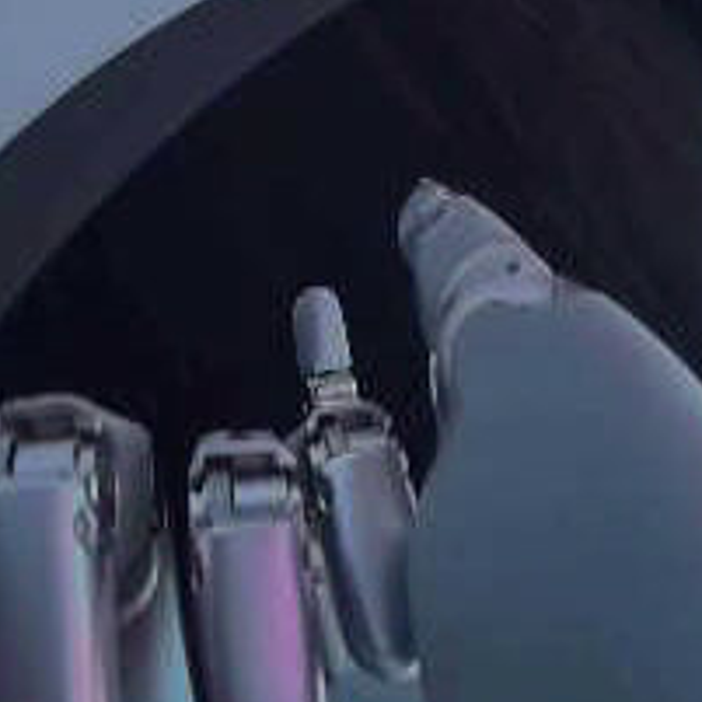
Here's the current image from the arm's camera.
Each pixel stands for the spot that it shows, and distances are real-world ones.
Euclidean point [148, 106]–point [141, 22] - 6.4 cm
point [96, 117] z distance from camera - 22.7 cm
point [141, 22] depth - 20.6 cm
